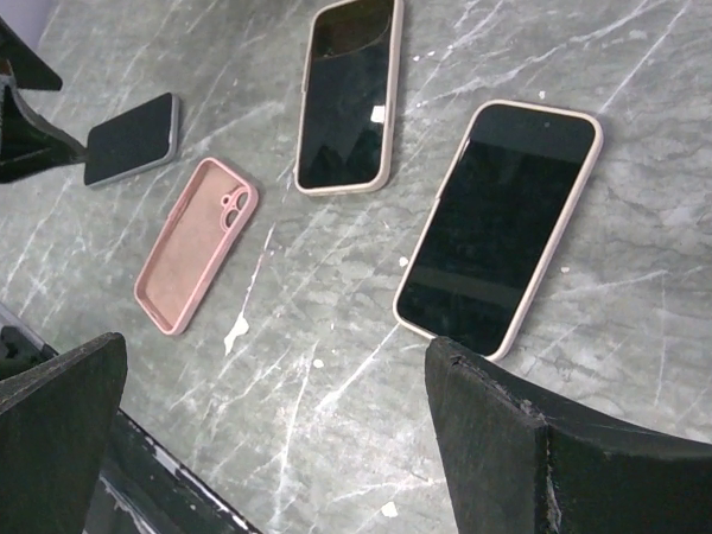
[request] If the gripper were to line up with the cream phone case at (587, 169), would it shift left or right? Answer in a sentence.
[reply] The side of the gripper that the cream phone case at (587, 169) is on is the right.
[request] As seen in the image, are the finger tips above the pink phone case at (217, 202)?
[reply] Nope.
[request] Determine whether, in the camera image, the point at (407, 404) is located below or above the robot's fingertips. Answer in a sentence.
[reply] The point at (407, 404) appears below the robot's fingertips in the camera image.
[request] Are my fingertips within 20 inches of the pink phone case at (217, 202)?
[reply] yep
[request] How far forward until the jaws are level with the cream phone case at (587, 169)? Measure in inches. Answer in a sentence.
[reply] Along the gripper's pointing direction, the cream phone case at (587, 169) lies ahead of the fingertips by 5.7 inches.
